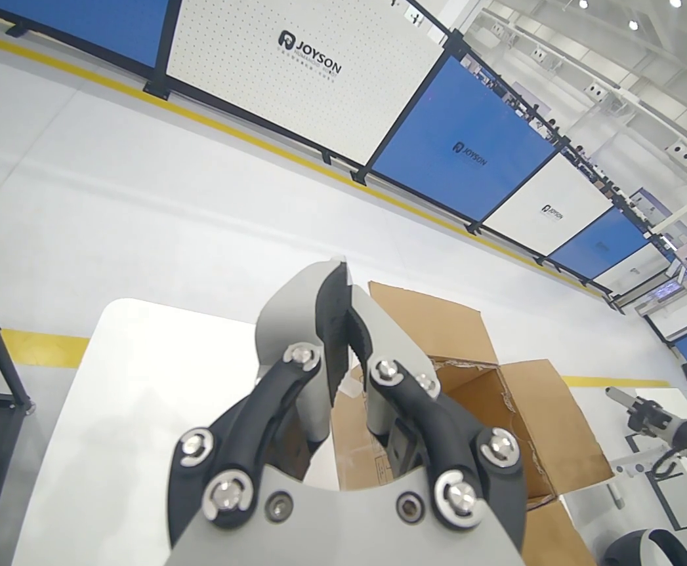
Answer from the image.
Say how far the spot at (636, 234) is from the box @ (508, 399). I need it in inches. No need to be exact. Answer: about 166in
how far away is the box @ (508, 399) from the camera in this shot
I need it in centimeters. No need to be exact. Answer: about 54cm
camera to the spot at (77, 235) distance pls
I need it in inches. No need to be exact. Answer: about 44in
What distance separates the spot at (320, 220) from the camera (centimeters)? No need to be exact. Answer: about 195cm
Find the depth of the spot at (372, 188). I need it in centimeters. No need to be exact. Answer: about 258cm
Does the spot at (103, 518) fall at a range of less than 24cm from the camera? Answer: no
